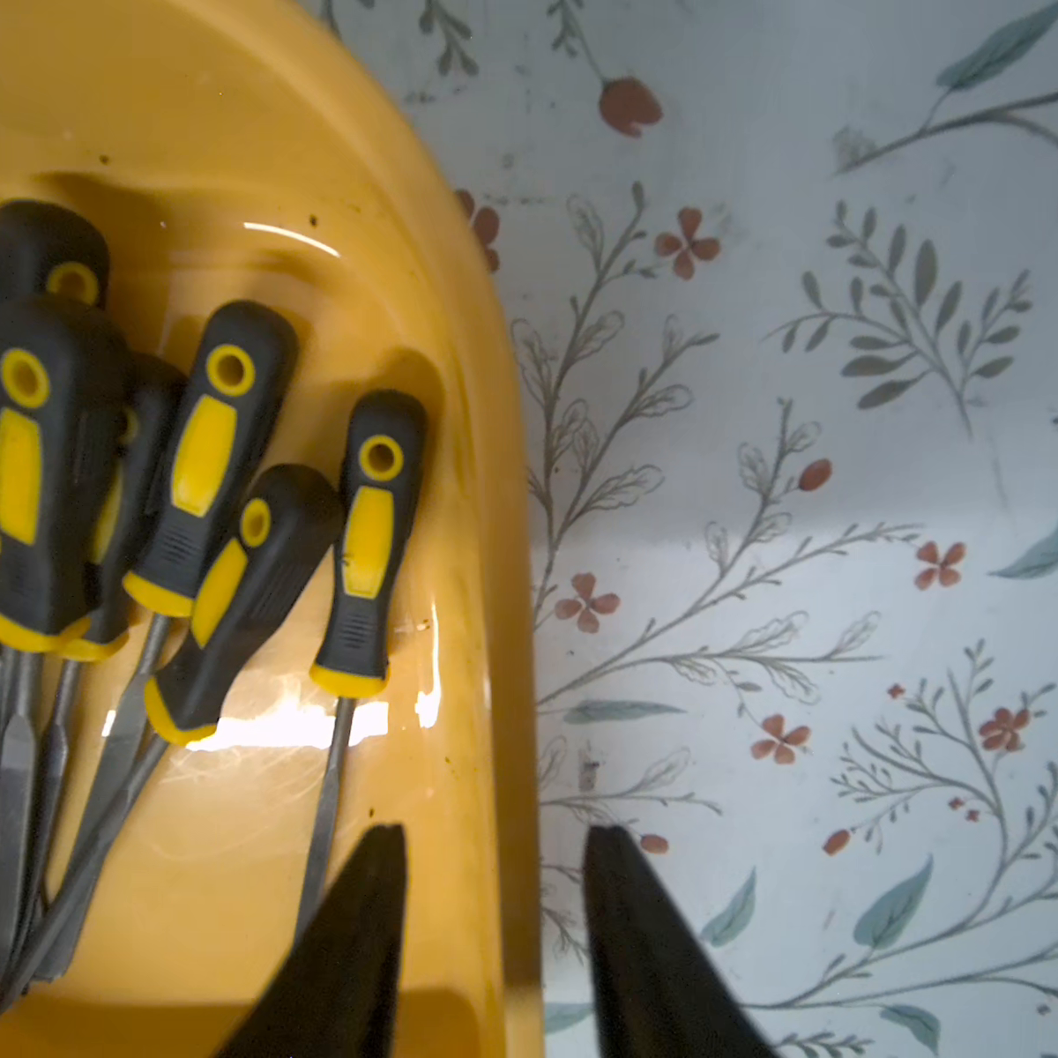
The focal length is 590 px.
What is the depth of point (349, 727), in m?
0.146
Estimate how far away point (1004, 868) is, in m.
0.166
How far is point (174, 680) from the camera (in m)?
0.123
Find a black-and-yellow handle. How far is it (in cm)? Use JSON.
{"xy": [265, 563], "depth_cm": 11.1}
